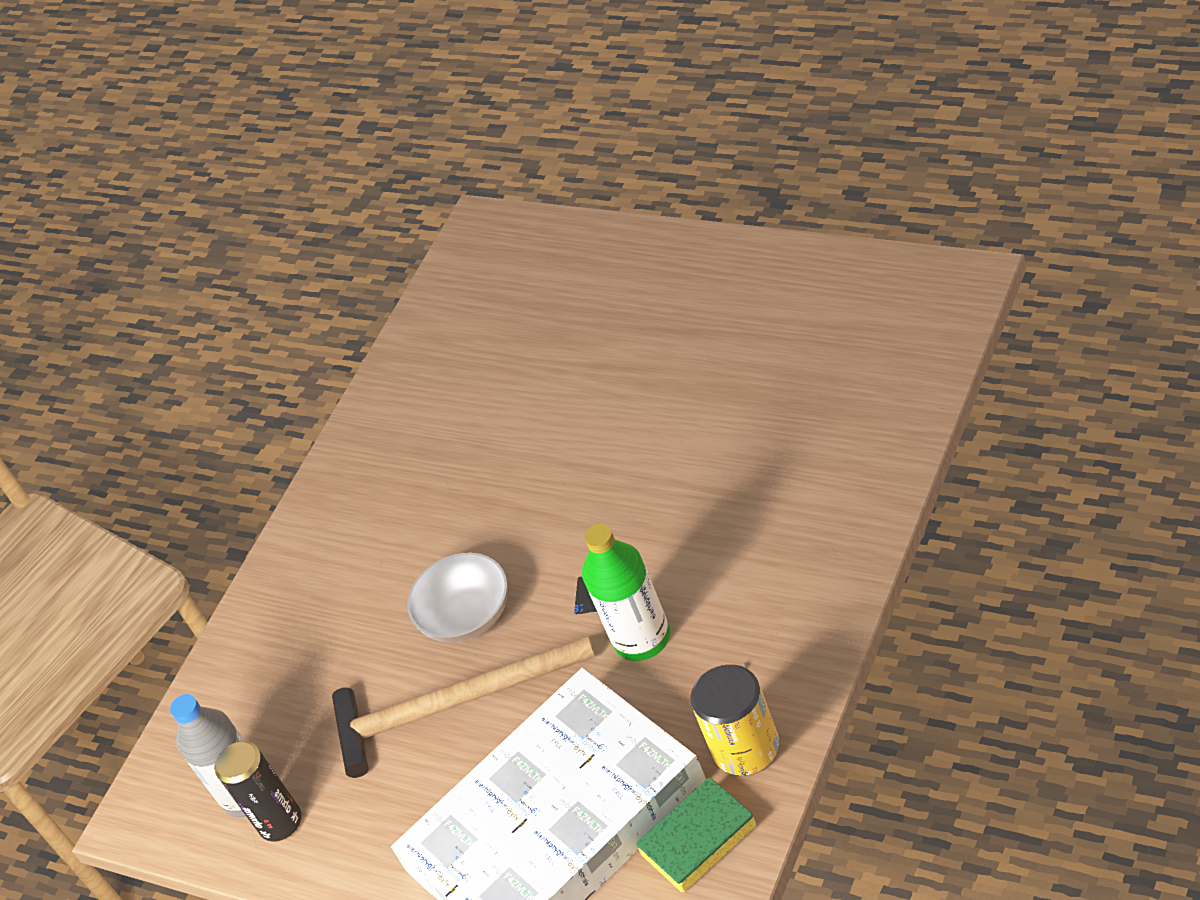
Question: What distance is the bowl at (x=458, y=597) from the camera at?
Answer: 8.4ft

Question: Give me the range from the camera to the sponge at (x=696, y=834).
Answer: 7.4ft

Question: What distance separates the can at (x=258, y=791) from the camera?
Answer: 7.7ft

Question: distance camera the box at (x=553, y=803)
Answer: 7.5ft

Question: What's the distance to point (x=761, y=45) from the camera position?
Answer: 14.9ft

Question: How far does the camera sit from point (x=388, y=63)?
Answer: 15.9ft

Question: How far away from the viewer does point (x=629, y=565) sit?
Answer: 7.7ft

